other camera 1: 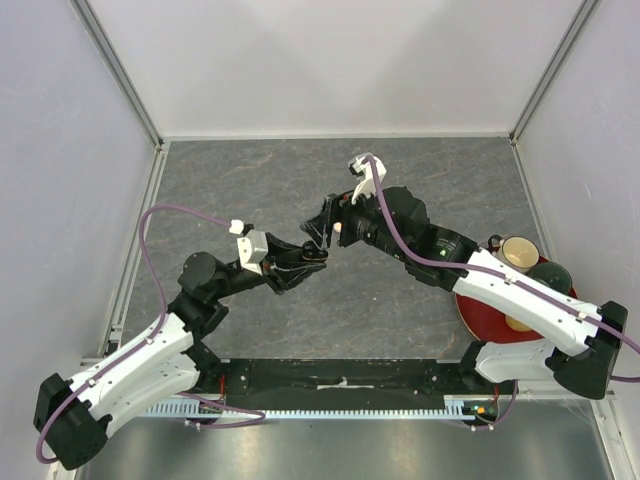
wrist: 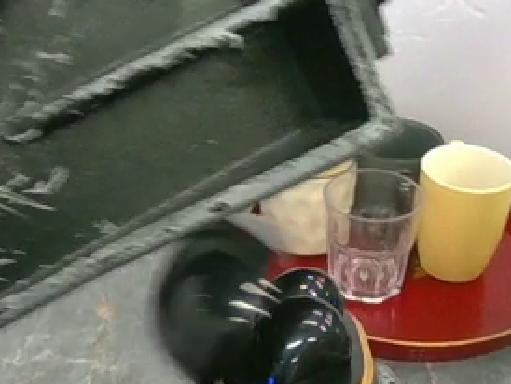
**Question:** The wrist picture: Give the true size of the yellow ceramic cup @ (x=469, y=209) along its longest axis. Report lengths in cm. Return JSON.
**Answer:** {"estimate_cm": 12}

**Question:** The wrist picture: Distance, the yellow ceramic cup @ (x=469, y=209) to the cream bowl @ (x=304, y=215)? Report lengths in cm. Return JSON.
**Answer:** {"estimate_cm": 14}

